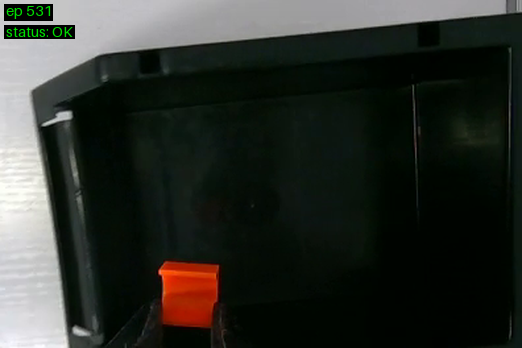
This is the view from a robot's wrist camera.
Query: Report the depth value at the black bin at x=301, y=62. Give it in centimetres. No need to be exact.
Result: 17 centimetres or so.
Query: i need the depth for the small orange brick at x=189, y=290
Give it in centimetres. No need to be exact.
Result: The small orange brick at x=189, y=290 sits about 14 centimetres away.
